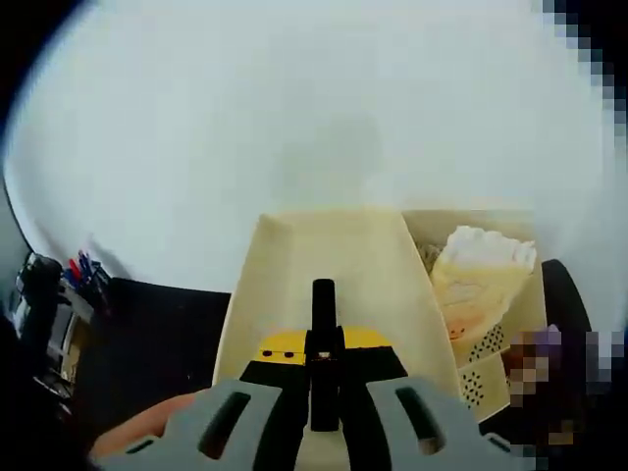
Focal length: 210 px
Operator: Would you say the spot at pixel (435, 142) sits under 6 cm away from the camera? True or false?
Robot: false
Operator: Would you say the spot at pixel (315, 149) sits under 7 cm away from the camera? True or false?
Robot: false
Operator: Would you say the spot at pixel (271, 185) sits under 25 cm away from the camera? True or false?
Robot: true
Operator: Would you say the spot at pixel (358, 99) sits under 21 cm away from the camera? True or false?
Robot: true
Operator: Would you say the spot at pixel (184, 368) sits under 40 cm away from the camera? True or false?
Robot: true
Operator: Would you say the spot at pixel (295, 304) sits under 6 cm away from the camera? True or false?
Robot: false
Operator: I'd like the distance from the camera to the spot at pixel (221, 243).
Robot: The estimated depth of the spot at pixel (221, 243) from the camera is 22.2 cm.
